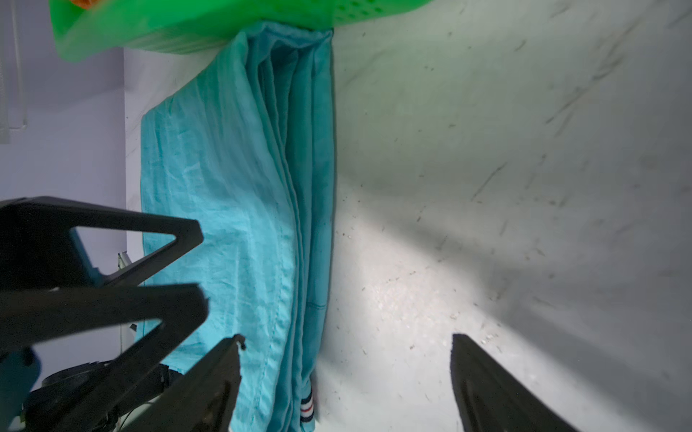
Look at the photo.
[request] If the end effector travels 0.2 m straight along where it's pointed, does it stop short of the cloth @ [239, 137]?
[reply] no
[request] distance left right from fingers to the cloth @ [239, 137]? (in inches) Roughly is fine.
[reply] Around 3 in to the left.
